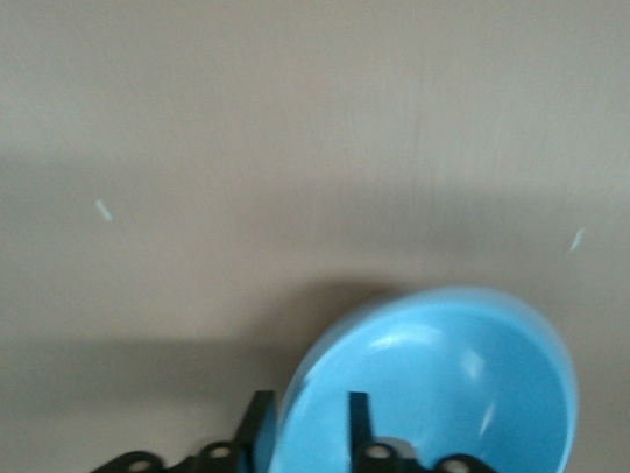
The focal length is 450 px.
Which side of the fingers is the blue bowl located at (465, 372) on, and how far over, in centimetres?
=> 6.9 centimetres right.
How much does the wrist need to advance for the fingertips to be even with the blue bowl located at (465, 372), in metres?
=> About 0.045 metres.
